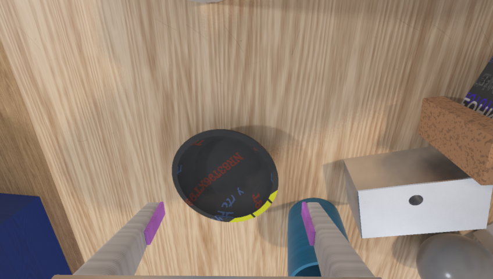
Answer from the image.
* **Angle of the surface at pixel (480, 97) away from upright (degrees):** 0
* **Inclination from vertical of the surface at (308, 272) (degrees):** 1
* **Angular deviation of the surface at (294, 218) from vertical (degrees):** 2
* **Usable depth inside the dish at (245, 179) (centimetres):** 1.6
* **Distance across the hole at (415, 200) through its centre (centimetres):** 0.8
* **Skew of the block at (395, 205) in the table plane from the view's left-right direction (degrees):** 14
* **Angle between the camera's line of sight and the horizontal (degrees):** 64
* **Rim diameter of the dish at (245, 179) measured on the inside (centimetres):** 7.4
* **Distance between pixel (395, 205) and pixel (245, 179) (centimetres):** 10.8
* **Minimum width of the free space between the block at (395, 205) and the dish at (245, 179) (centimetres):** 5.0
